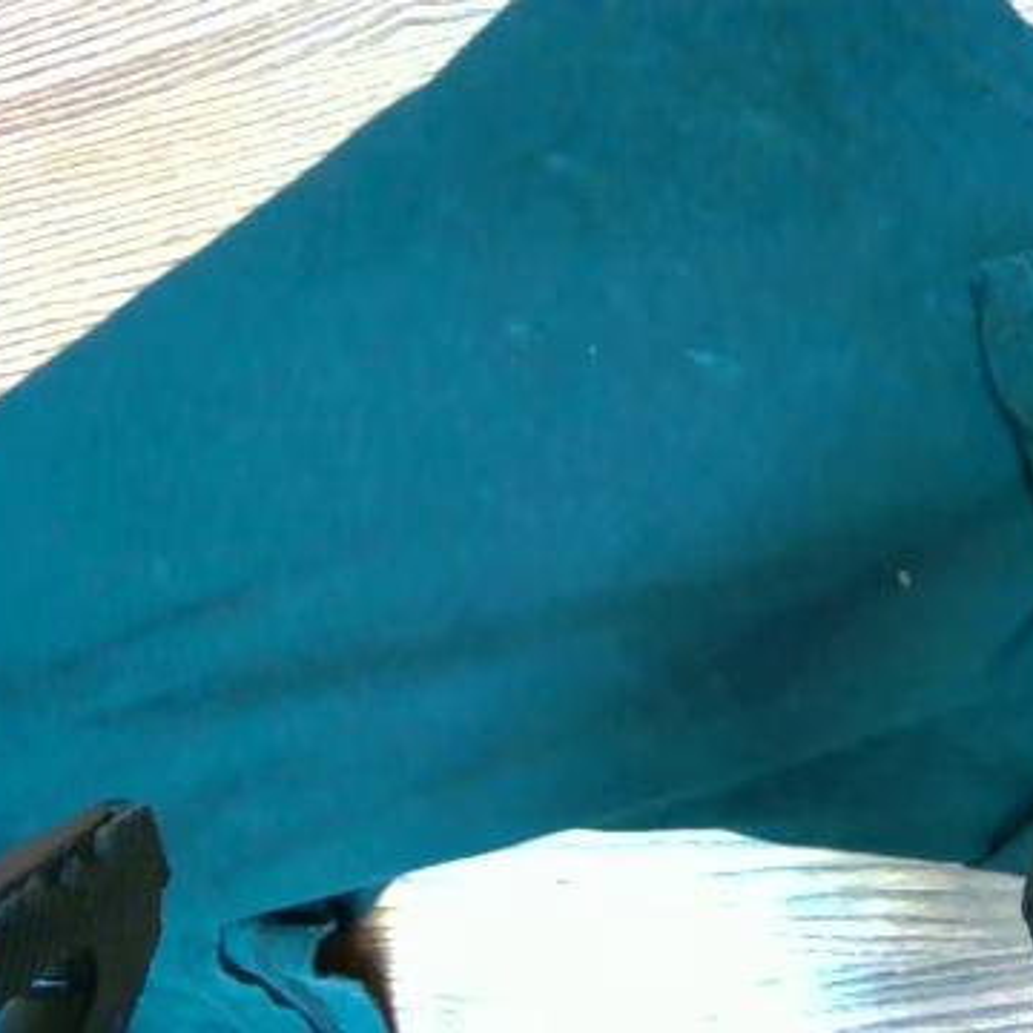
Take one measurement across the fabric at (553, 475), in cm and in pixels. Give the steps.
Real size ≈ 21.9 cm
Edges: (455, 61), (637, 828)
Apparent size = √((637 − 455)² + (828 − 61)²) = 788 px
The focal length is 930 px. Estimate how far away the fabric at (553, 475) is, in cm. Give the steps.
Depth = focal length × real size ÷ apparent size = 930 × 21.9 ÷ 788 = 25.8 cm
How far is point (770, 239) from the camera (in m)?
0.246
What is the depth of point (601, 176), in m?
0.254
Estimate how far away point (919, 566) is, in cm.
24.0
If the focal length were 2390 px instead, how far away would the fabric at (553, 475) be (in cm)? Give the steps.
Depth = focal length × real size ÷ apparent size = 2390 × 21.9 ÷ 788 = 66.4 cm
